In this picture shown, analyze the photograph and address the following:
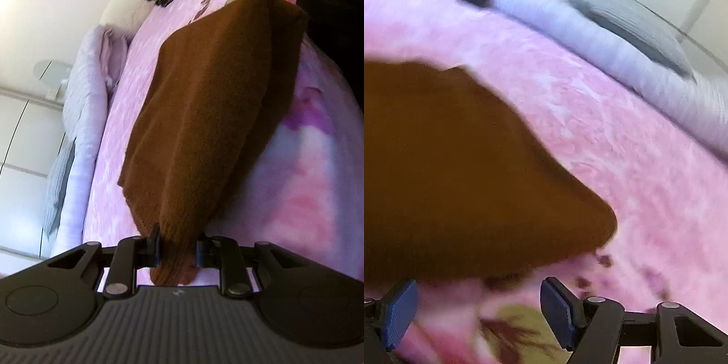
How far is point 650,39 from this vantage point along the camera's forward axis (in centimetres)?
84.5

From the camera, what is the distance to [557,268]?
244 mm

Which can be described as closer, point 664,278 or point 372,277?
point 372,277

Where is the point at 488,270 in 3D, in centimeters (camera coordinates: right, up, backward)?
(-3.5, -5.4, -19.8)

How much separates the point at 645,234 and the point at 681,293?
83 mm

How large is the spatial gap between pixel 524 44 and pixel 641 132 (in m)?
0.325

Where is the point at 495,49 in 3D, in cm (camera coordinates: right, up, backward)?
(-9.0, 25.9, -61.9)

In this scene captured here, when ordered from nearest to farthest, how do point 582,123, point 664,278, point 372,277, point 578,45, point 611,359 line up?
point 611,359 < point 372,277 < point 664,278 < point 582,123 < point 578,45

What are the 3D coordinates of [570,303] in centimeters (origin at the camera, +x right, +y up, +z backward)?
(0.8, -3.8, -10.1)

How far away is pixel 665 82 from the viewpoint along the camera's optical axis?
0.824 metres

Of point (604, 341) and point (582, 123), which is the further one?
point (582, 123)

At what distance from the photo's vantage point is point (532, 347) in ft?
0.656

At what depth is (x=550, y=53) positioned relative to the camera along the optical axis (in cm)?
76.8

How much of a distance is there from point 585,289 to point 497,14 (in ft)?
2.647

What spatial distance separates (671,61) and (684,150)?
272 millimetres

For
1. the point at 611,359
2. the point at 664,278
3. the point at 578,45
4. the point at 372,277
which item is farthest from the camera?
the point at 578,45

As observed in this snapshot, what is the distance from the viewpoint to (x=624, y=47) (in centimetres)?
83.2

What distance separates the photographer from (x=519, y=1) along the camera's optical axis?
820 mm

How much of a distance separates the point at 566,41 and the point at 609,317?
2.815 ft

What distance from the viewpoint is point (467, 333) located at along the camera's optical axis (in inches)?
7.27

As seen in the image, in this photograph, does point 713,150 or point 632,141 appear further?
point 713,150

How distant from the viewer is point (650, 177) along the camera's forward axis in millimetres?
524

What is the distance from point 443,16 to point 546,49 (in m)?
0.257
